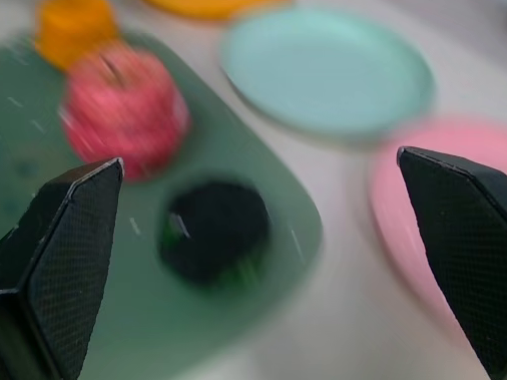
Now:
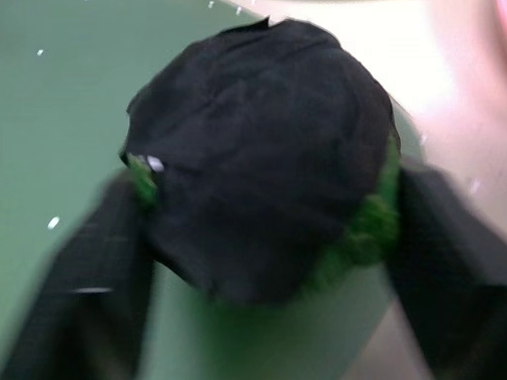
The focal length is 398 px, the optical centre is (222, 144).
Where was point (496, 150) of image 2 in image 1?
[345, 245]
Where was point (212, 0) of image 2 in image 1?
[229, 114]
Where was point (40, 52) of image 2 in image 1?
hidden
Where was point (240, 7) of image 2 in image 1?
[244, 125]
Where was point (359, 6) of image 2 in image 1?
[307, 149]
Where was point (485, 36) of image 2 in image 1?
[360, 188]
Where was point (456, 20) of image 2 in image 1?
[350, 175]
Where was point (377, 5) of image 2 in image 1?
[316, 152]
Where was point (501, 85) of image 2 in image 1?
[358, 215]
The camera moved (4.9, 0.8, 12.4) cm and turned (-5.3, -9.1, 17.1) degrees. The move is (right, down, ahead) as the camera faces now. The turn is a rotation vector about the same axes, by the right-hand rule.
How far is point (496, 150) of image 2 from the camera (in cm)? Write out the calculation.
Match in image 1: (345, 245)
Lens distortion: small
Without the rotation = (345, 245) rotated by (5.3, 9.1, -17.1) degrees = (436, 161)
Parallax in x = 436 − 496 = -60 px
Pixels from centre = 436 − 222 = 214 px
Depth = (focal length × move right − pixels from centre × move ahead) / parallax = (398 × 4.9 − 214 × 12.4) / (-60) = (1950.2 − 2653.6) / (-60) = -703.4 / (-60) = 11.7 cm
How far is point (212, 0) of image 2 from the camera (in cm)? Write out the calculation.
Match in image 1: (229, 114)
Lens distortion: small
Without the rotation = (229, 114) rotated by (5.3, 9.1, -17.1) degrees = (277, 66)
Parallax in y = 66 − 0 = 66 px
Pixels from centre = 66 − 144 = -78 px
Depth = (focal length × move down − pixels from centre × move ahead) / parallax = (398 × 0.8 − (-78) × 12.4) / 66 = (318.4 − (-967.2)) / 66 = 1285.6 / 66 = 19.5 cm
